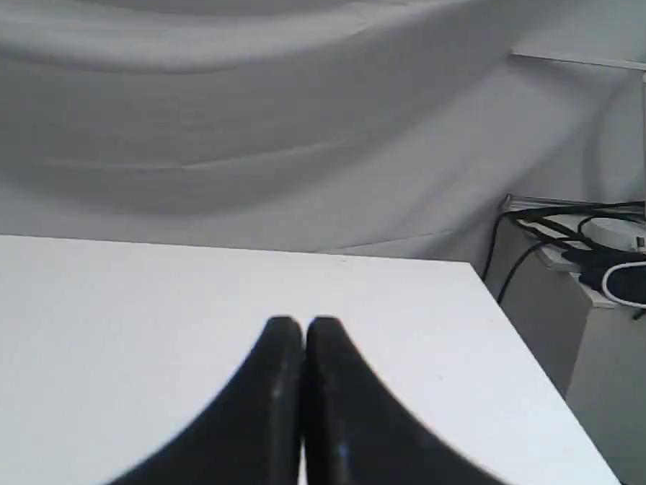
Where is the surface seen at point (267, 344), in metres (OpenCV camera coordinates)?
(-0.009, 0.016, 0.102)

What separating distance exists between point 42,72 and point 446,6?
2.085 feet

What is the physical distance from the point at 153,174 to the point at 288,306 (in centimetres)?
62.2

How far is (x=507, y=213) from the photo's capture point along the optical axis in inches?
48.56

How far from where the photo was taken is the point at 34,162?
1.084m

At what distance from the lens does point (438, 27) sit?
3.389 ft

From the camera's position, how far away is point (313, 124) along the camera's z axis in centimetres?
110.7

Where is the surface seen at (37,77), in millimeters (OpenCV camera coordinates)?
(-443, -255, 1000)

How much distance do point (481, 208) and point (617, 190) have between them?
0.915 feet

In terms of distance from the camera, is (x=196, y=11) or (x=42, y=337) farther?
(x=196, y=11)

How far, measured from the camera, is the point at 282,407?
8.5 cm

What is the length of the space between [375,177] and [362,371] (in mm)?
1084

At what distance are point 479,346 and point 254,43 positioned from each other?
63.9 cm

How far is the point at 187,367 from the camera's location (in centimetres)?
50.5

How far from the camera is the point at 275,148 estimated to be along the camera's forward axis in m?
1.131

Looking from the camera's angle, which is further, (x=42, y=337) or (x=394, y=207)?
(x=394, y=207)

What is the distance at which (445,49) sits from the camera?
105.8 cm

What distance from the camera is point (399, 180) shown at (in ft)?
3.837

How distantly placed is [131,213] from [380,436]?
115.7 centimetres

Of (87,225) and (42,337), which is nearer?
(42,337)

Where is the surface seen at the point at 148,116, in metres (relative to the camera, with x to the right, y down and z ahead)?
(-0.288, -0.207, 1.068)
